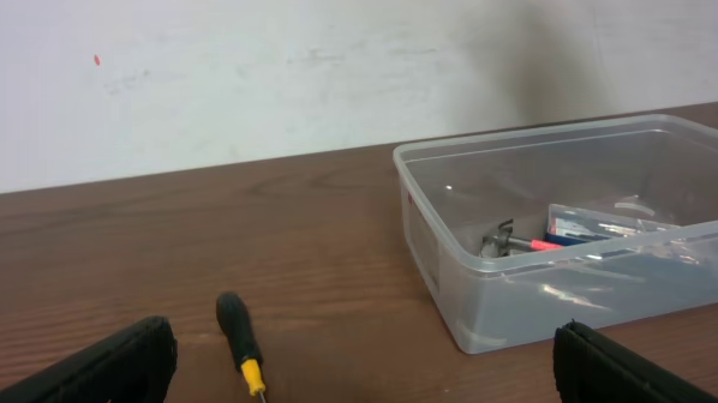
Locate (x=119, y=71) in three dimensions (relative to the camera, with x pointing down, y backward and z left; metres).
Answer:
(-0.165, -0.494, 0.303)

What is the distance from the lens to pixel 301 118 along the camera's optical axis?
56.7 centimetres

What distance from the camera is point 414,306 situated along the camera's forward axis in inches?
13.13

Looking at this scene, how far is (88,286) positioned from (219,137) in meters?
0.258

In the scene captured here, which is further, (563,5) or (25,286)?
(563,5)

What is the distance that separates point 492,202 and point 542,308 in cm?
15.7

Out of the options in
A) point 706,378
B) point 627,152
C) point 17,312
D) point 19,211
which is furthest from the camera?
point 19,211

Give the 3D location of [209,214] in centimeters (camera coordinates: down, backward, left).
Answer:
(1.5, -47.6, 18.2)

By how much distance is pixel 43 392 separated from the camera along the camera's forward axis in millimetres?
61

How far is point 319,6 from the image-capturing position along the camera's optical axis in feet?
1.651

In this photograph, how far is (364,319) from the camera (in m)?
0.323

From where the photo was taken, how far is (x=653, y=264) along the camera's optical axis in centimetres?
26.4

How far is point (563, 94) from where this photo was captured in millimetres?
624

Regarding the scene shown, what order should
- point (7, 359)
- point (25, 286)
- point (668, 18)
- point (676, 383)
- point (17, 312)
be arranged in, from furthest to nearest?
point (668, 18) → point (25, 286) → point (17, 312) → point (7, 359) → point (676, 383)

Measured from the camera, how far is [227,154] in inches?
22.47

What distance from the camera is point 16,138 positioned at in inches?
20.18

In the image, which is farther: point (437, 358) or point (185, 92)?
point (185, 92)

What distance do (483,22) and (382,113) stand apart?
19.1cm

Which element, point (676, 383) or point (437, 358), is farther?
point (437, 358)

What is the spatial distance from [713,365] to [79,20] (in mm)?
697

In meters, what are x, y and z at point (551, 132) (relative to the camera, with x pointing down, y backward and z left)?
(-0.069, -0.386, -0.193)

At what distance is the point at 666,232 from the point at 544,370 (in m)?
0.126

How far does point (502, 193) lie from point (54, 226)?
20.49 inches
